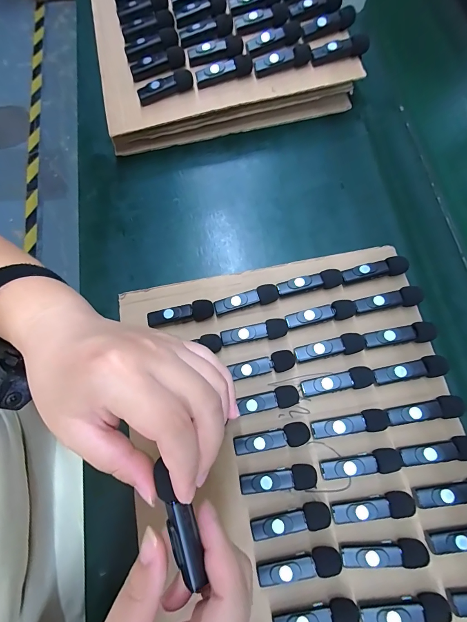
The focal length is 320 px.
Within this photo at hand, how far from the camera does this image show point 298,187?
373 millimetres

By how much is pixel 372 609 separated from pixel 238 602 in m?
0.163

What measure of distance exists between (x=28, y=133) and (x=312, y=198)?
148.3cm

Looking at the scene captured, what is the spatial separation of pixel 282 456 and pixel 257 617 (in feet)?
0.391

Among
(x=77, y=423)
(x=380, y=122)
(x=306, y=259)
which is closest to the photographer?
(x=77, y=423)

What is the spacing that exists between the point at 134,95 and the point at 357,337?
14.55 inches

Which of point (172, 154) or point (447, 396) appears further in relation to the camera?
point (172, 154)

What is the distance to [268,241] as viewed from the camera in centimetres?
35.2

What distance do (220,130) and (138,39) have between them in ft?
0.449

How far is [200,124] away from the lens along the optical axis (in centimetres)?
37.8

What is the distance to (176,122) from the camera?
36.5cm

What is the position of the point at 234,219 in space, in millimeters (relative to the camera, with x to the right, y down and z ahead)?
(1, -106, 365)

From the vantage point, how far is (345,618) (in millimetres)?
237

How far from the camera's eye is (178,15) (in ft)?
1.266

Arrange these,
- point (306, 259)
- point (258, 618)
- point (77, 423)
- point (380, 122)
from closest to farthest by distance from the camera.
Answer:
point (77, 423) < point (258, 618) < point (306, 259) < point (380, 122)

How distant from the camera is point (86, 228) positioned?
0.366 m

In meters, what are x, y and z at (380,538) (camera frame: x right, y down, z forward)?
(0.119, 0.185, 0.257)

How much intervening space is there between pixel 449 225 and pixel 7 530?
48.9cm

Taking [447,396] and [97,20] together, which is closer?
[447,396]

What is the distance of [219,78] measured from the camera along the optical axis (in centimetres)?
35.9

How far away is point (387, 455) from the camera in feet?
0.883

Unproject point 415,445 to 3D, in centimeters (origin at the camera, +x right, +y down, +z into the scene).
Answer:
(15.6, 11.6, 27.2)
